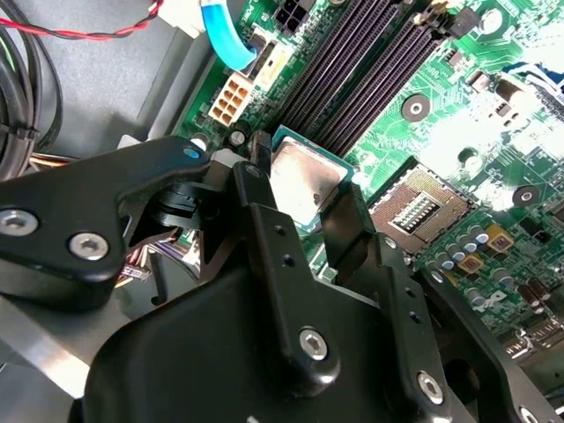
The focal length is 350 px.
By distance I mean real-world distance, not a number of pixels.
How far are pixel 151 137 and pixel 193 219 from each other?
3.21 inches

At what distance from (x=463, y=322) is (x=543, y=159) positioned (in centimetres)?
10.2

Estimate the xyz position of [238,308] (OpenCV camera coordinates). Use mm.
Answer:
(-9, 20, 72)

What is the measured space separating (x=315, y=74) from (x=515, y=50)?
0.256ft

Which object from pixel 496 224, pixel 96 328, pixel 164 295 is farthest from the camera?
pixel 164 295

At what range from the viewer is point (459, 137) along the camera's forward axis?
0.504 ft

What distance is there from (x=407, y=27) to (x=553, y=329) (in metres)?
0.20

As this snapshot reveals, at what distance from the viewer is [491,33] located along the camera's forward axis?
5.13 inches

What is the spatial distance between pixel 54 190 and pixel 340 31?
0.11 metres

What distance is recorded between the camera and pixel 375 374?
0.07 metres

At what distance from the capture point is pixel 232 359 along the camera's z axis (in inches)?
2.43

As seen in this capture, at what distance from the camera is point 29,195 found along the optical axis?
0.07m

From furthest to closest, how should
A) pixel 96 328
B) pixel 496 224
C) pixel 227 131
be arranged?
pixel 496 224
pixel 227 131
pixel 96 328

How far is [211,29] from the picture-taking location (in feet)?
0.30

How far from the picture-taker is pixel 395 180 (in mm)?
164

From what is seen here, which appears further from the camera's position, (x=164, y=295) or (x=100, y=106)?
(x=164, y=295)

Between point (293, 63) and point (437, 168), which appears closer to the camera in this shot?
point (293, 63)

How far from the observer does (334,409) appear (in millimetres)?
63

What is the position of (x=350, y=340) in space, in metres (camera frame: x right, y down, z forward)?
(0.016, 0.030, 0.079)

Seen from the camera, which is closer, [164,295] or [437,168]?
[437,168]

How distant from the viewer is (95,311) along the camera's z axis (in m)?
0.07

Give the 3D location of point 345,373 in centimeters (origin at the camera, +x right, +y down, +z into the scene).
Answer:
(1.3, 3.3, 7.1)

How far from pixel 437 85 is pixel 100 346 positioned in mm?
146
